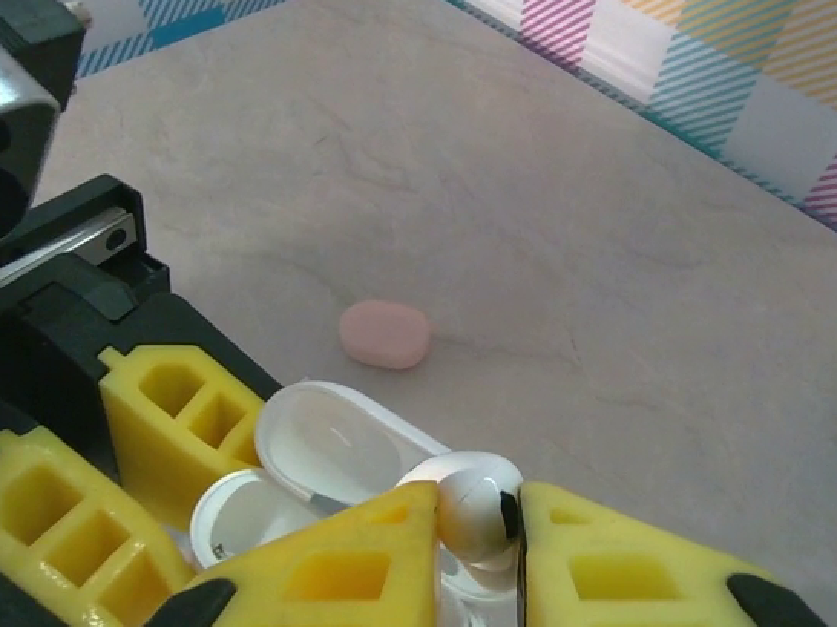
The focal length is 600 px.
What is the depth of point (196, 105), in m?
0.559
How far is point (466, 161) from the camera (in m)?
0.535
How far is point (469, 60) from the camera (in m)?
0.631
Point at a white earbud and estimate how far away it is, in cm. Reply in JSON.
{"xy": [479, 520], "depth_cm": 8.5}
